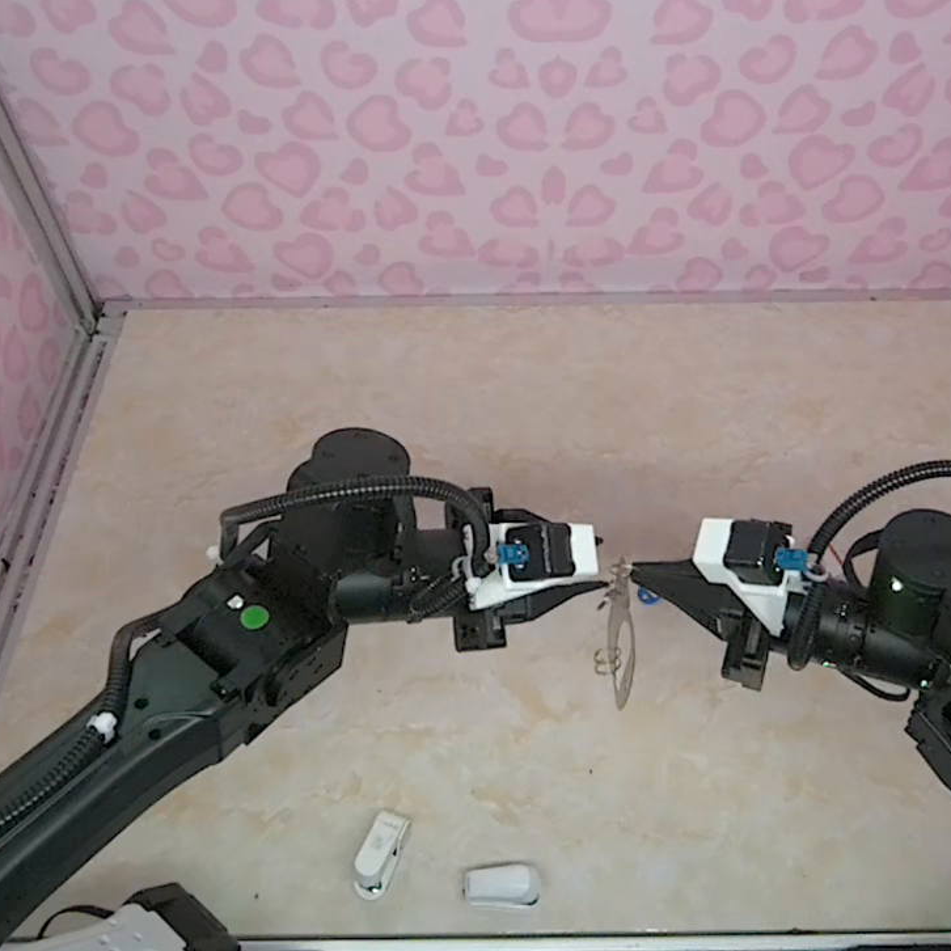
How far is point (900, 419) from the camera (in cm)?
111.4
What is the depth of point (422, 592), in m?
0.602
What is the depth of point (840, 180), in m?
1.129
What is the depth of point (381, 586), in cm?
59.3
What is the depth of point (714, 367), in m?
1.161
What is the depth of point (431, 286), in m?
1.250
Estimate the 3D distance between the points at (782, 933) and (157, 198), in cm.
97.7
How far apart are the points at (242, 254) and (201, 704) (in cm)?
79.8
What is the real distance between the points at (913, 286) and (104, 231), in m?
1.009
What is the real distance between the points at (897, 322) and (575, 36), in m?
0.543
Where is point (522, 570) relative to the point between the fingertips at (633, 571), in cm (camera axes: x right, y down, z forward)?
-8.1, -2.8, -14.1
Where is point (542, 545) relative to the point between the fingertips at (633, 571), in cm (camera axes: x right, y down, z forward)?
-7.0, -4.3, -15.0
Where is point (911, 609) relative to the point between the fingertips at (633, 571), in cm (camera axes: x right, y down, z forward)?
14.6, -0.1, -12.2
